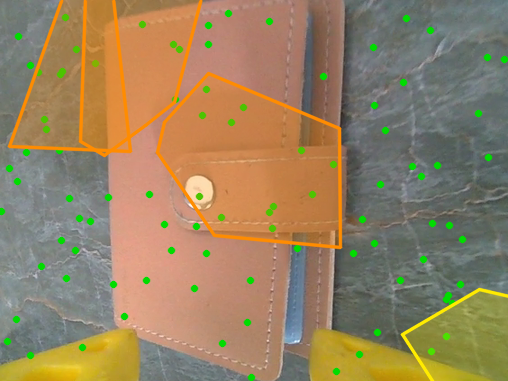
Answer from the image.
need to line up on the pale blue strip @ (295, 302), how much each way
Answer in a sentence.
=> You'd go 0.8 in to the right and 0.2 in up.
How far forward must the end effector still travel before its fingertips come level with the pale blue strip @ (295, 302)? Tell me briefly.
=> Around 0.4 in forward.
